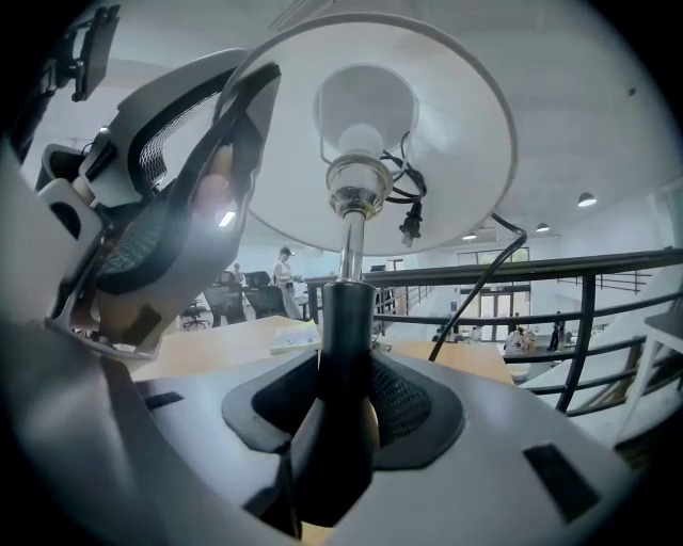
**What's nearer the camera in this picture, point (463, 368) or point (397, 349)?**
Point (463, 368).

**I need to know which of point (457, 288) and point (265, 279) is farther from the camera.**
Point (457, 288).

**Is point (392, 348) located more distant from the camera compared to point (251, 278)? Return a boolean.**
False

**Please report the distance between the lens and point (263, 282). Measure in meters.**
About 1.47 metres.

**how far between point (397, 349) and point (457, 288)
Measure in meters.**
About 7.90 metres.

